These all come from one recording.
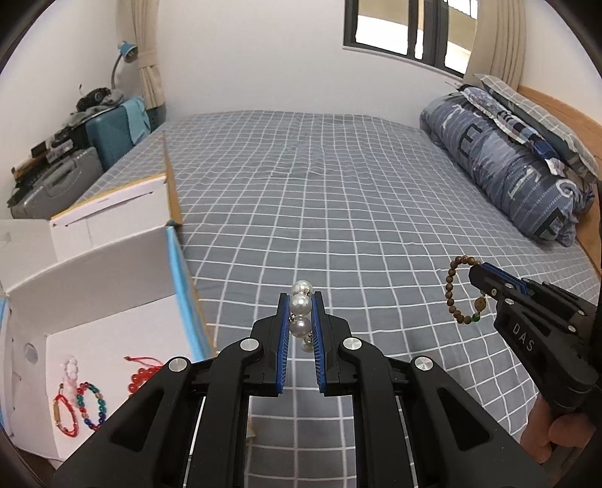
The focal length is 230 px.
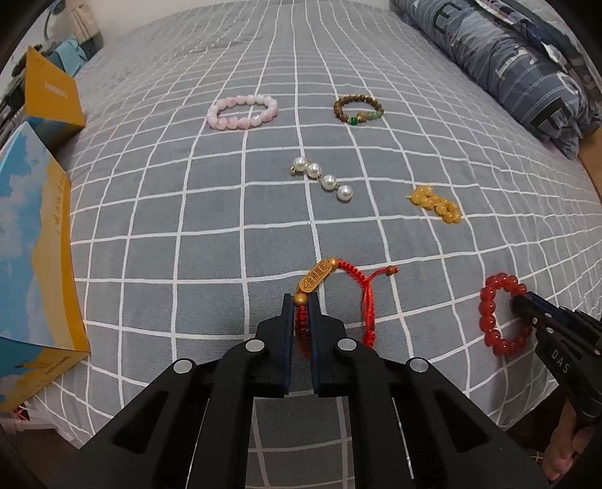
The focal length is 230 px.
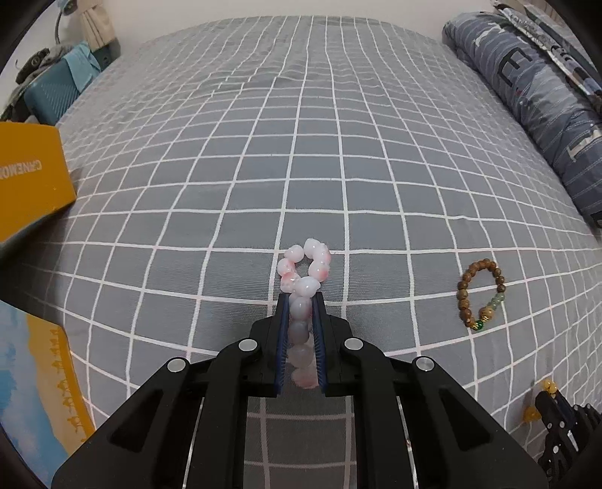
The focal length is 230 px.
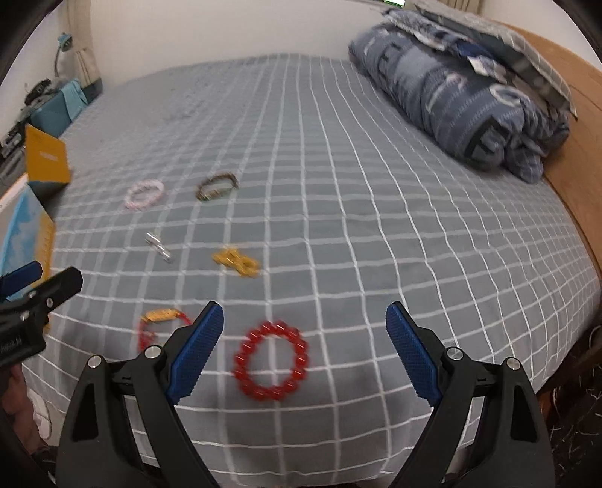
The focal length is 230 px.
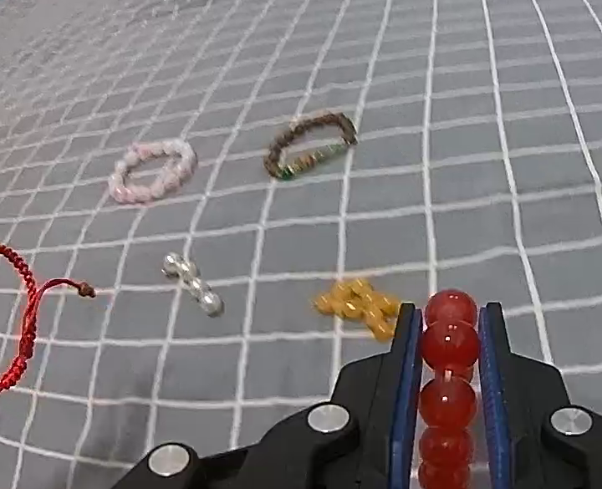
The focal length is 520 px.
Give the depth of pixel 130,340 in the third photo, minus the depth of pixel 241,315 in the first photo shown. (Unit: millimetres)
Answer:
-165 mm
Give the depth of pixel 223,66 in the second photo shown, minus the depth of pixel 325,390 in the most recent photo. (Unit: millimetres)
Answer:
58 mm
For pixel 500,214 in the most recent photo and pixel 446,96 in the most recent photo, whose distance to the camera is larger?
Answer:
Pixel 446,96 in the most recent photo
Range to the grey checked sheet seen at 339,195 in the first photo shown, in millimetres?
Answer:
553 mm
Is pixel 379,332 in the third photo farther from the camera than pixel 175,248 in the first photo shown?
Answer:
No
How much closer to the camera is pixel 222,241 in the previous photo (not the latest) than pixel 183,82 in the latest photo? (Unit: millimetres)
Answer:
220 mm
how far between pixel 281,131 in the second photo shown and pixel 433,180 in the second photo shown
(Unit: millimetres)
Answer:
153 mm
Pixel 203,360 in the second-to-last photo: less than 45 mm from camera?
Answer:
No
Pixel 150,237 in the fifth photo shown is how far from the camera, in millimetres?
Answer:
338 mm
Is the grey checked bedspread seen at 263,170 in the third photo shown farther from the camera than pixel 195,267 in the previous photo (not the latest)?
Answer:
No
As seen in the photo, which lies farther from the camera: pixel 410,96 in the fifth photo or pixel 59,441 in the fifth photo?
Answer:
Pixel 410,96 in the fifth photo
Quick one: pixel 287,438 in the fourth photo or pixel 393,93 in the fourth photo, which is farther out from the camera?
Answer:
Pixel 393,93 in the fourth photo
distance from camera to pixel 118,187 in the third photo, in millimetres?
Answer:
201 mm
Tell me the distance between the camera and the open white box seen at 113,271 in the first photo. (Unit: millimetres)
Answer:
223 mm
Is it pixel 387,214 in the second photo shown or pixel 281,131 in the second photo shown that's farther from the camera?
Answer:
Pixel 281,131 in the second photo shown
